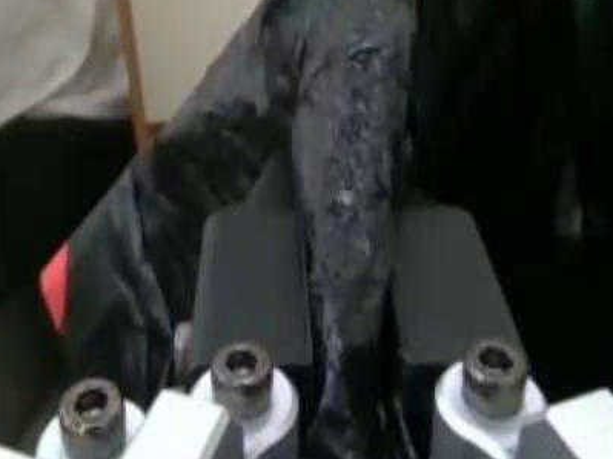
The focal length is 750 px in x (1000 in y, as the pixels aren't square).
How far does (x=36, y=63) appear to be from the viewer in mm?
553

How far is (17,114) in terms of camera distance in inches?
21.37

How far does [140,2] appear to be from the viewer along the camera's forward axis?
658 mm

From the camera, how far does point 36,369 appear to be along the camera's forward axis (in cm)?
79.1

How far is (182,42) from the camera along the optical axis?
0.66 metres

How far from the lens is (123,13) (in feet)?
2.18

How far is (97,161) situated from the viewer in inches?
28.86

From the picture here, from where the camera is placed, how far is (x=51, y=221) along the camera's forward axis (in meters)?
0.68

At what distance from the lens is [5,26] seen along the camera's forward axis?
517 millimetres
